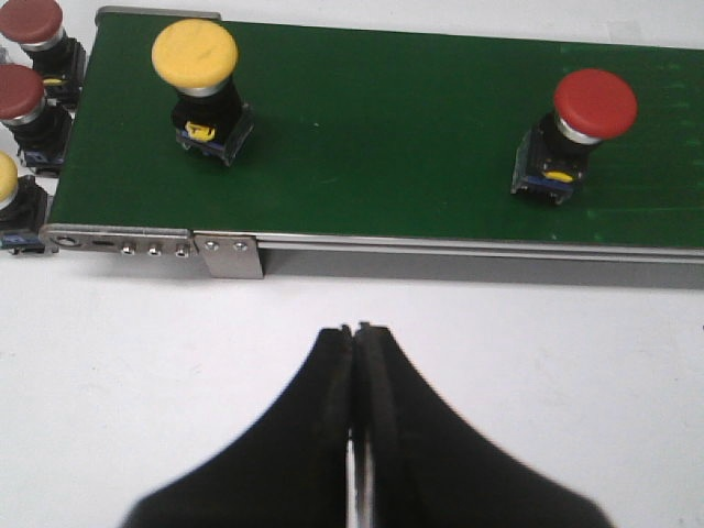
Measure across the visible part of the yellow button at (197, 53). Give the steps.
Real size ~ 3.9 cm
Endpoints: (152, 53), (238, 53)
Size in pixels = 238 - 152 = 86 px
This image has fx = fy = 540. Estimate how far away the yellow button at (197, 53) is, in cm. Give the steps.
Depth = focal length * real size / size in pixels = 540 * 3.9 / 86 = 24.5 cm
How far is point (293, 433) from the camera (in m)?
0.07
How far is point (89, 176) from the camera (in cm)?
29.8
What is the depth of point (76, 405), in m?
0.32
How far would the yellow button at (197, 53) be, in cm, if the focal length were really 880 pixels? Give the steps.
Depth = focal length * real size / size in pixels = 880 * 3.9 / 86 = 39.9 cm
